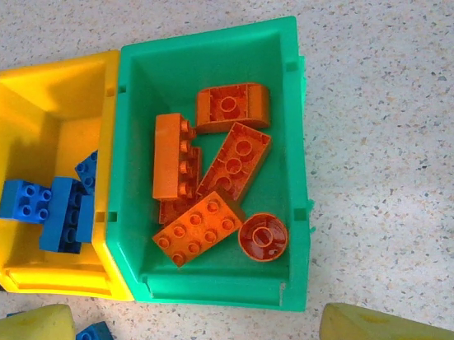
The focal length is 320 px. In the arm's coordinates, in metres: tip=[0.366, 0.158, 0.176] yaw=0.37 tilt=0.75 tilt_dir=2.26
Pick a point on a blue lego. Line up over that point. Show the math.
Blue lego: at (24, 202)
Going straight down, the gripper lands at: (251, 298)
Gap right in the picture ≈ -0.171 m
Gap up in the picture ≈ 0.073 m
Picture right, in the arm's axes = (cos(yaw), sin(yaw)) = (cos(0.37), sin(0.37)) = (0.932, 0.362)
Picture up, in the arm's axes = (-sin(yaw), cos(yaw)) = (-0.362, 0.932)
Move = gap right · picture right + gap up · picture up = -0.171 · (0.932, 0.362) + 0.073 · (-0.362, 0.932) = (-0.186, 0.006) m
New position = tip + move = (0.366, 0.158) + (-0.186, 0.006) = (0.180, 0.164) m
Distance to move = √((-0.186)² + 0.006²) = 0.186 m
Lined up to begin with (within 0.02 m)? 0.186 ≥ 0.02, so no
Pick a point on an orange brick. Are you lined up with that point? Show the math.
Orange brick: at (215, 217)
Going straight down, the gripper lands at: (251, 298)
Gap right in the picture ≈ -0.021 m
Gap up in the picture ≈ 0.053 m
Picture right, in the arm's axes = (cos(yaw), sin(yaw)) = (cos(0.37), sin(0.37)) = (0.932, 0.362)
Picture up, in the arm's axes = (-sin(yaw), cos(yaw)) = (-0.362, 0.932)
Move = gap right · picture right + gap up · picture up = -0.021 · (0.932, 0.362) + 0.053 · (-0.362, 0.932) = (-0.039, 0.042) m
New position = tip + move = (0.366, 0.158) + (-0.039, 0.042) = (0.327, 0.200) m
Distance to move = √((-0.039)² + 0.042²) = 0.057 m
Lined up (within 0.02 m)? 0.057 ≥ 0.02, so no
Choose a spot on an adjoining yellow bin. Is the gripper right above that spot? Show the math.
Adjoining yellow bin: at (50, 113)
Going straight down, the gripper lands at: (251, 298)
Gap right in the picture ≈ -0.182 m
Gap up in the picture ≈ 0.169 m
Picture right, in the arm's axes = (cos(yaw), sin(yaw)) = (cos(0.37), sin(0.37)) = (0.932, 0.362)
Picture up, in the arm's axes = (-sin(yaw), cos(yaw)) = (-0.362, 0.932)
Move = gap right · picture right + gap up · picture up = -0.182 · (0.932, 0.362) + 0.169 · (-0.362, 0.932) = (-0.231, 0.092) m
New position = tip + move = (0.366, 0.158) + (-0.231, 0.092) = (0.135, 0.250) m
Distance to move = √((-0.231)² + 0.092²) = 0.249 m
Lined up (within 0.02 m)? 0.249 ≥ 0.02, so no
